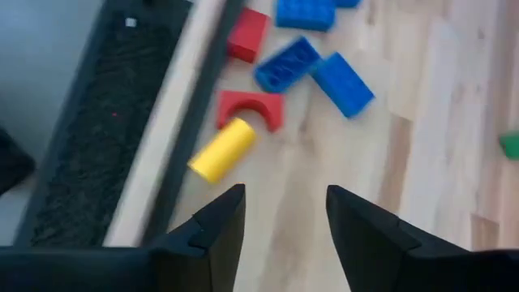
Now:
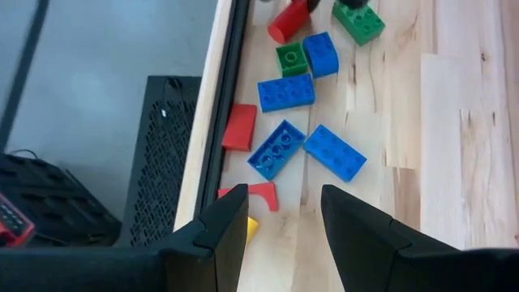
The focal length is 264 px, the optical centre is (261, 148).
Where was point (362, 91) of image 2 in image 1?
[376, 34]
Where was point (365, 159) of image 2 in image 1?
[373, 97]
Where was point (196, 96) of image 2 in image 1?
[170, 19]
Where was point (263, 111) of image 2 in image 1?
[276, 23]
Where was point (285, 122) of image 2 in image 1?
[302, 38]
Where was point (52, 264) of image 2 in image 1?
on the gripper
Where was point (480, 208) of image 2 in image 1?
[456, 165]
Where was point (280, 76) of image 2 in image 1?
out of view
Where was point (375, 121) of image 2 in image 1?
[384, 66]
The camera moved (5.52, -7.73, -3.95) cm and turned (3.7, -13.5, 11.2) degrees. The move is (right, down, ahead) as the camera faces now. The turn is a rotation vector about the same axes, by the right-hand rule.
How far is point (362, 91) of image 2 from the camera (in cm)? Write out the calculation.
Same point in image 1: (376, 34)
Lens distortion: small
With the camera's turn undone = (376, 34) rotated by (-3.7, 13.5, -11.2) degrees = (428, 12)
Shift in y = 12 - 91 = -79 px
Pixels from centre = 12 - 148 = -136 px
Depth = (focal length * move down - pixels from centre * move ahead) / shift = (264 * (-7.73) - (-136) * (-3.95)) / (-79) = (-2040.72 - 537.2) / (-79) = -2577.92 / (-79) = 32.6 cm
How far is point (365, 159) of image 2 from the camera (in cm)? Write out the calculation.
Same point in image 1: (373, 97)
Lens distortion: small
With the camera's turn undone = (373, 97) rotated by (-3.7, 13.5, -11.2) degrees = (441, 79)
Shift in y = 79 - 159 = -80 px
Pixels from centre = 79 - 148 = -69 px
Depth = (focal length * move down - pixels from centre * move ahead) / shift = (264 * (-7.73) - (-69) * (-3.95)) / (-80) = (-2040.72 - 272.55) / (-80) = -2313.27 / (-80) = 28.9 cm
